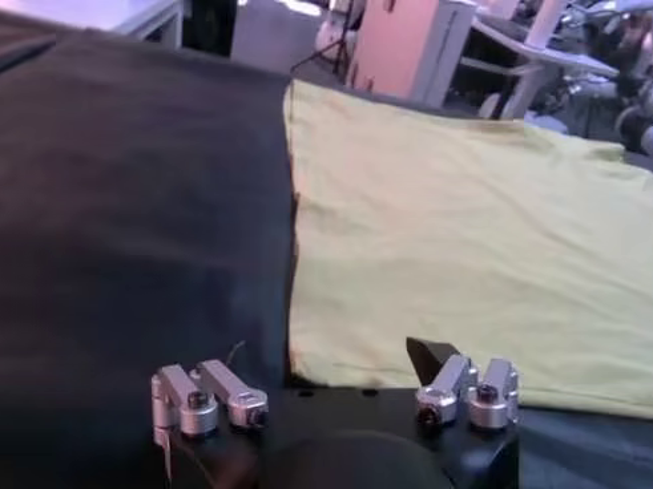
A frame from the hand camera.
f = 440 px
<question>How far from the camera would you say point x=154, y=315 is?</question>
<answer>24.8cm or so.</answer>
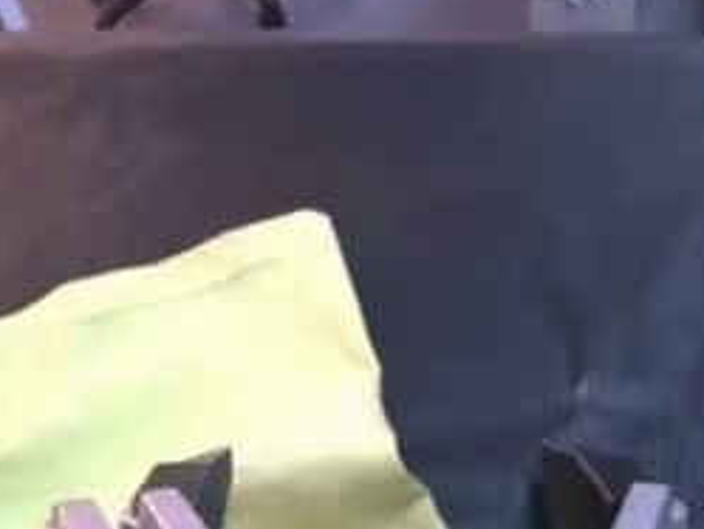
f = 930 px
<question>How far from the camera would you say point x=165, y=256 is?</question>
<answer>32.2cm or so.</answer>
